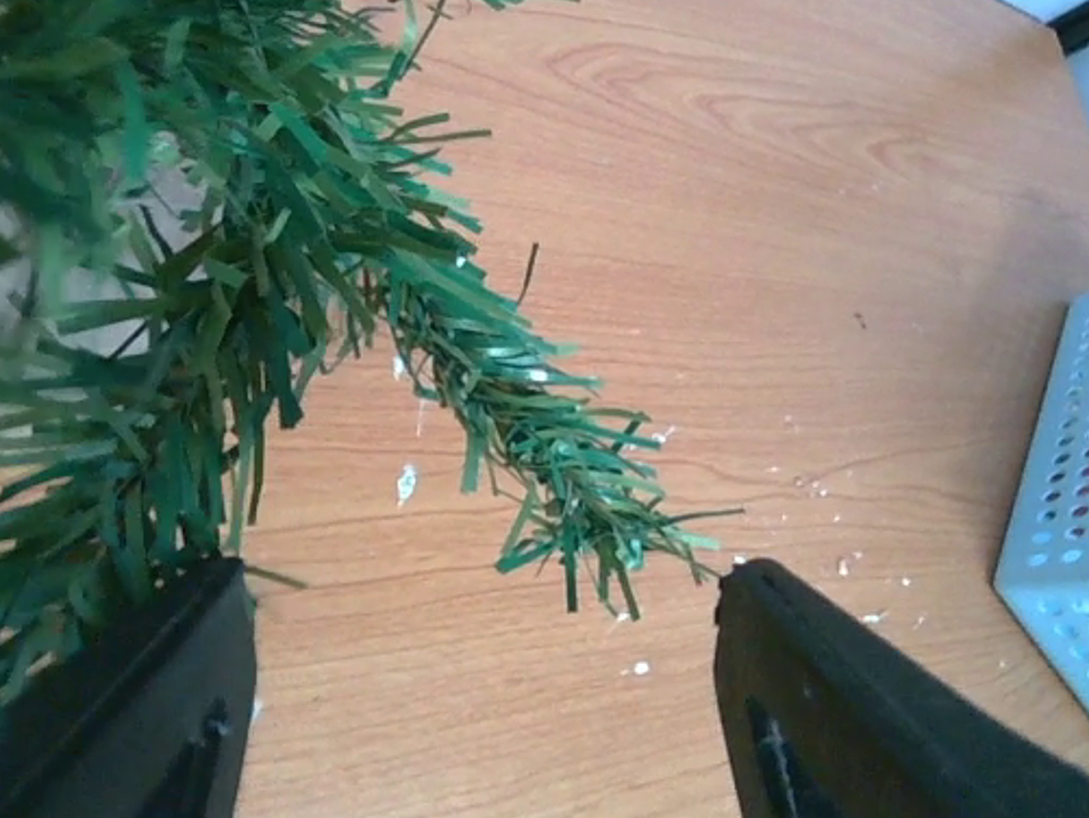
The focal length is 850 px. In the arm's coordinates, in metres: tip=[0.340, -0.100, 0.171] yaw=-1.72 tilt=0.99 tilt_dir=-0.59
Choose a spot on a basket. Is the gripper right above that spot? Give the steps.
Basket: at (1083, 575)
Where the gripper would land: (153, 655)
Offset right in the image ≈ 0.394 m
Offset up in the image ≈ 0.038 m
Image right, in the arm's axes = (cos(yaw), sin(yaw)) = (cos(-1.72), sin(-1.72)) = (-0.149, -0.989)
Image up, in the arm's axes = (-sin(yaw), cos(yaw)) = (0.989, -0.149)
Move = offset right * image right + offset up * image up = 0.394 * (-0.149, -0.989) + 0.038 * (0.989, -0.149) = (-0.021, -0.395) m
Goal = tip + move = (0.340, -0.100) + (-0.021, -0.395) = (0.319, -0.495) m
Distance to move = sqrt((-0.021)^2 + (-0.395)^2) = 0.396 m
Lined up (within 0.02 m)? 0.396 >= 0.02, so no
